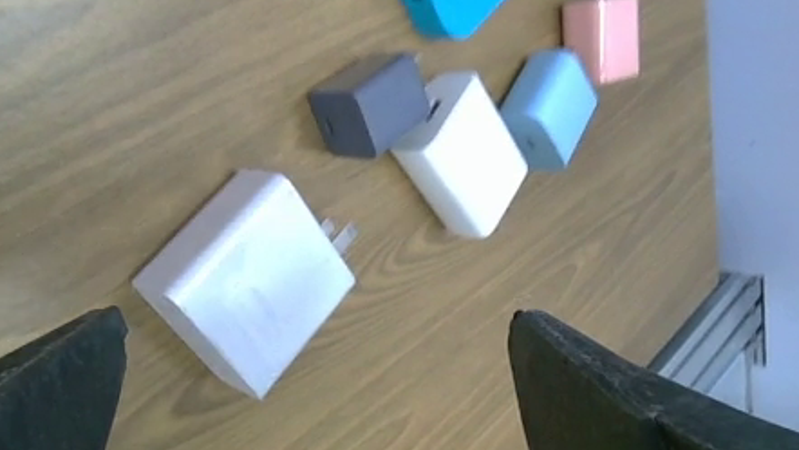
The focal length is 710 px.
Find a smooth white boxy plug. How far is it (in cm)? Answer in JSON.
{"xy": [461, 159], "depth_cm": 29.3}
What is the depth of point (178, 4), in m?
0.23
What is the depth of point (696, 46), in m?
0.48
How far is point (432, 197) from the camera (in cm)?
30.6
